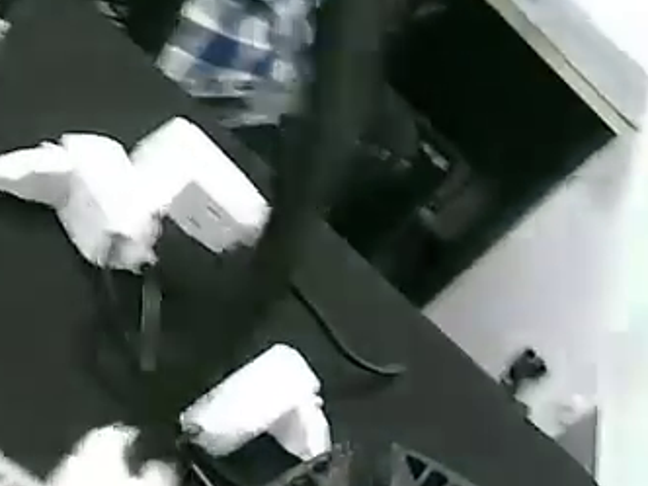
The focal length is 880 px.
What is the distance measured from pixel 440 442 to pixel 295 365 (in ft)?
0.367

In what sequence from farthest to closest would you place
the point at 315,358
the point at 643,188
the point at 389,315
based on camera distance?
1. the point at 643,188
2. the point at 389,315
3. the point at 315,358

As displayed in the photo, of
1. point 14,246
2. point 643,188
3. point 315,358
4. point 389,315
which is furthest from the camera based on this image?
point 643,188

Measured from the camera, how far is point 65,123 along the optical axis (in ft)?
1.355

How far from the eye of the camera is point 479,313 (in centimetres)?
159.6

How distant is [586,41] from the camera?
4.811 ft

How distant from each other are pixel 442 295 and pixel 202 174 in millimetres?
1324

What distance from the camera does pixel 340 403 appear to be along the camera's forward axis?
394mm

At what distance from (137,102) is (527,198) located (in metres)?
1.108

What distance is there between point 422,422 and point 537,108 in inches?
43.01

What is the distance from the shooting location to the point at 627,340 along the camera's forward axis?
1.254 meters

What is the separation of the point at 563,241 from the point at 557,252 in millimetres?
23

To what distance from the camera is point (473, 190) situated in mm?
1519

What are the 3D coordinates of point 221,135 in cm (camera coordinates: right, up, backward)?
(-5.4, 5.7, -49.2)

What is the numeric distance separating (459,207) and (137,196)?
1.230 m

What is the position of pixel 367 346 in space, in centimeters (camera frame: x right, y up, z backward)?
(2.1, -5.1, -43.8)

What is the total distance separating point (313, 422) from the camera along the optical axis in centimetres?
34.3

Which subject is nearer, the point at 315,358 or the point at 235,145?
the point at 315,358

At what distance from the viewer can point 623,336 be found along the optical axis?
1.272 meters

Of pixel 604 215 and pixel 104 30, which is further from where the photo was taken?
pixel 604 215

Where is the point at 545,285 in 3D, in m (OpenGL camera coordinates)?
(0.379, -0.072, -1.492)

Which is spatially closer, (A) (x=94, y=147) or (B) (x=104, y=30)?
(A) (x=94, y=147)

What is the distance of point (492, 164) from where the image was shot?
1489 millimetres
